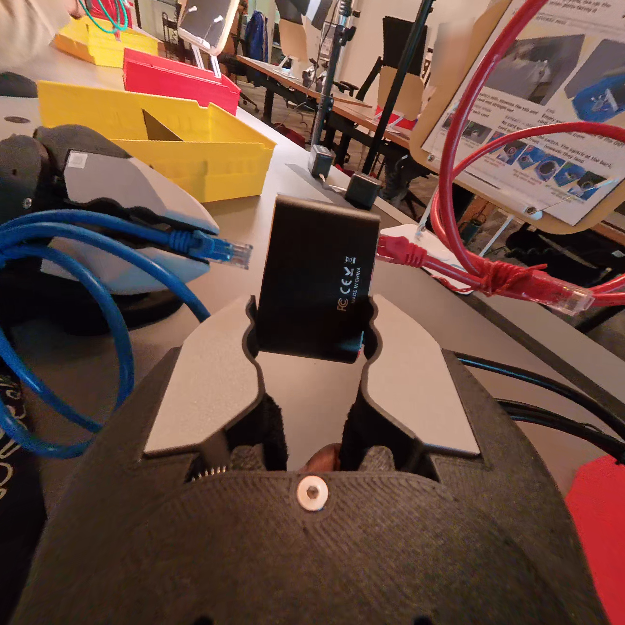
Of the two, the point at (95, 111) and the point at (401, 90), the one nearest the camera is the point at (95, 111).
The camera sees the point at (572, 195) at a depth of 38.3 cm.
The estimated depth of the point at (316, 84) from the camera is 213.0 cm.
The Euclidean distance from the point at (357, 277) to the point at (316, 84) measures 272.2 cm.
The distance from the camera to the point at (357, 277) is 12.4 cm.
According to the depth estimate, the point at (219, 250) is 11.8 cm from the camera.
